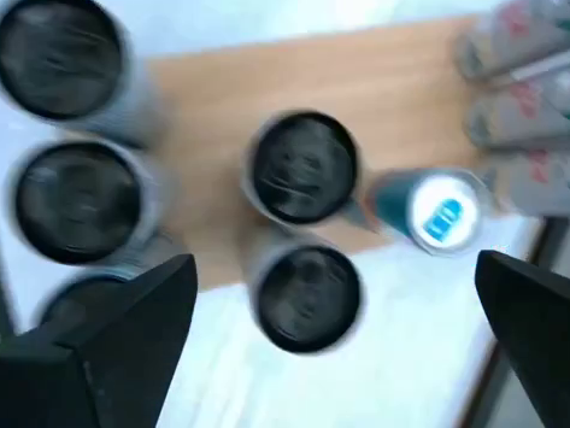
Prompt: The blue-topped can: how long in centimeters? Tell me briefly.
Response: It measures roughly 8.0cm.

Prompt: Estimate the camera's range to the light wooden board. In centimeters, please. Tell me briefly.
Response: Around 35.0cm.

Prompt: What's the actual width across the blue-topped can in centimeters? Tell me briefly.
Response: Best guess: 4.7cm.

